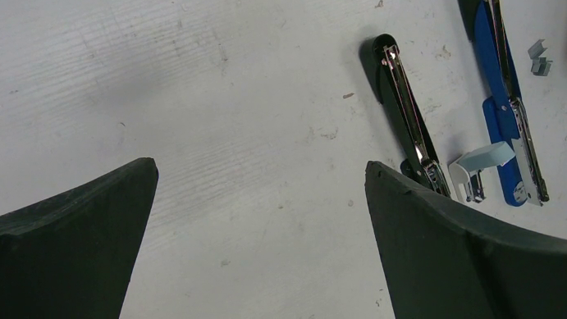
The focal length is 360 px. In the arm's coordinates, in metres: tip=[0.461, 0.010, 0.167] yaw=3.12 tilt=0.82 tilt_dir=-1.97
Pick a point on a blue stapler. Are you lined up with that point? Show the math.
Blue stapler: at (523, 187)
Going straight down, the gripper lands at: (199, 122)
Gap right in the picture: about 0.396 m
Gap up in the picture: about -0.096 m
Picture right, in the arm's axes = (cos(yaw), sin(yaw)) = (cos(3.12), sin(3.12)) = (-1.000, 0.022)
Picture up, in the arm's axes = (-sin(yaw), cos(yaw)) = (-0.022, -1.000)
Move = gap right * picture right + gap up * picture up = 0.396 * (-1.000, 0.022) + (-0.096) * (-0.022, -1.000) = (-0.394, 0.105) m
Target = tip + move = (0.461, 0.010) + (-0.394, 0.105) = (0.067, 0.115) m
Distance to move = sqrt((-0.394)^2 + 0.105^2) = 0.408 m
Lined up (within 0.02 m)? 0.408 >= 0.02, so no
